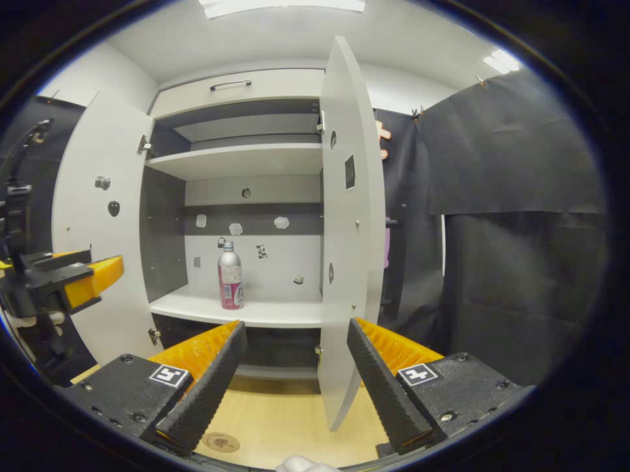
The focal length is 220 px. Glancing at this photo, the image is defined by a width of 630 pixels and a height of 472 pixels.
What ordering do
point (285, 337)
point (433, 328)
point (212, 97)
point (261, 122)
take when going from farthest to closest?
point (433, 328) → point (285, 337) → point (261, 122) → point (212, 97)

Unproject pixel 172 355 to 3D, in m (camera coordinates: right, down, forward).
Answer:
(-0.073, 0.072, 0.075)

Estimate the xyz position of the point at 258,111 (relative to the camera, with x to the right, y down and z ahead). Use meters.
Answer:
(-0.147, -0.397, 0.477)

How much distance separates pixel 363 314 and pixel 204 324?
2.337 ft

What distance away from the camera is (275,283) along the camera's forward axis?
68.5 cm

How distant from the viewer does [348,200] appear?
24.6 centimetres

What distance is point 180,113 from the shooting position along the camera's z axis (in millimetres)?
382

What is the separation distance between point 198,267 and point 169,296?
0.589 ft

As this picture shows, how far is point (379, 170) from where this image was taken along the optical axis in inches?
6.92

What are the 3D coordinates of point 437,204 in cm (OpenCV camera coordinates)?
(62.5, -18.0, 93.1)

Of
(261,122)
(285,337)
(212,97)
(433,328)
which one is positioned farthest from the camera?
(433,328)

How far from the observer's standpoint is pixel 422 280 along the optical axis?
3.317 feet

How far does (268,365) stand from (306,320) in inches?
10.62

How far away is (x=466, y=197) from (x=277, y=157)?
31.94 inches

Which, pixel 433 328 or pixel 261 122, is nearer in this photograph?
pixel 261 122

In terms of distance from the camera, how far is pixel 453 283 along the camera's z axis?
2.739 feet

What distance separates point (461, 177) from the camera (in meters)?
0.758

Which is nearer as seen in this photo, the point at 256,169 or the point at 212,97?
the point at 212,97

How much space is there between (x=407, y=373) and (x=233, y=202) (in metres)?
0.700

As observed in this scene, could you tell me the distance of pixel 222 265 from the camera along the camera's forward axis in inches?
19.03

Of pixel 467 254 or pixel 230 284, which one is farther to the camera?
pixel 467 254

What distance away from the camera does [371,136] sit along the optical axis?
174 mm

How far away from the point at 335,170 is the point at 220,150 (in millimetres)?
292
